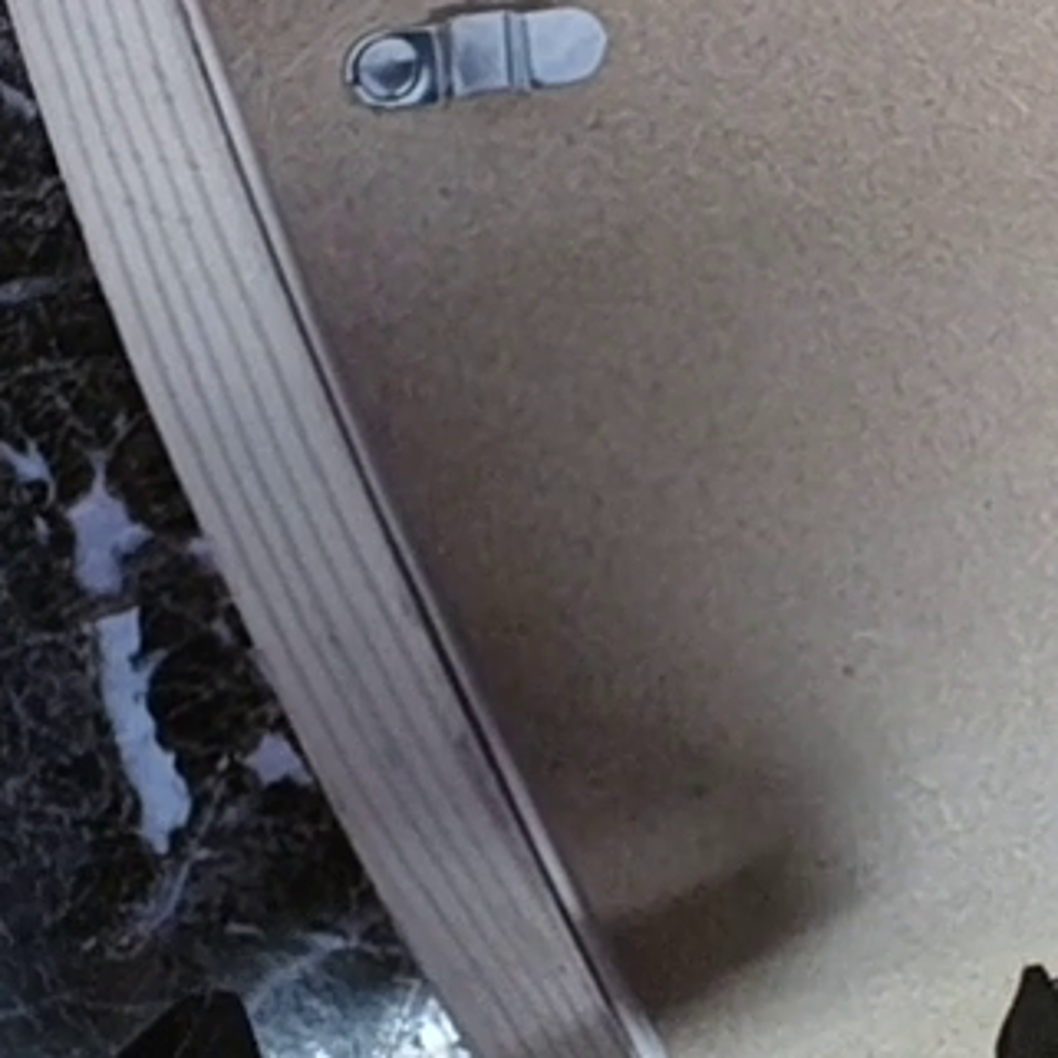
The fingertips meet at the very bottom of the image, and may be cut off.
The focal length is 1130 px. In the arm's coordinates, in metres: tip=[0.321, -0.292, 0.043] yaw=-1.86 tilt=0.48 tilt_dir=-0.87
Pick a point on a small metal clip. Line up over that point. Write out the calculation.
Small metal clip: pixel (515, 47)
Where the gripper would land: (607, 1009)
Error right in the image ≈ -0.006 m
Error up in the image ≈ 0.092 m
Image right, in the arm's axes = (cos(yaw), sin(yaw)) = (cos(-1.86), sin(-1.86)) = (-0.285, -0.958)
Image up, in the arm's axes = (-sin(yaw), cos(yaw)) = (0.958, -0.285)
Move = error right × image right + error up × image up = -0.006 × (-0.285, -0.958) + 0.092 × (0.958, -0.285) = (0.090, -0.020) m
Goal = tip + move = (0.321, -0.292) + (0.090, -0.020) = (0.411, -0.312) m
Length of the move = √(0.090² + (-0.020)²) = 0.092 m
Already lined up (within 0.02 m)? 0.092 ≥ 0.02, so no
